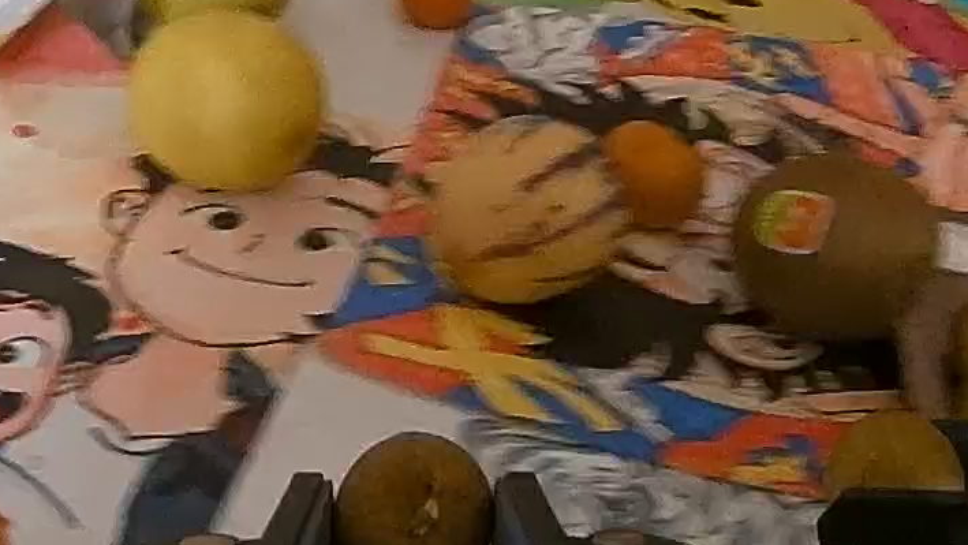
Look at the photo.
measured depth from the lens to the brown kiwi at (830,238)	25.8 cm
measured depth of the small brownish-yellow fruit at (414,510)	13.9 cm
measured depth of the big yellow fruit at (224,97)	28.0 cm
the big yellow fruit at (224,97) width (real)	5.7 cm
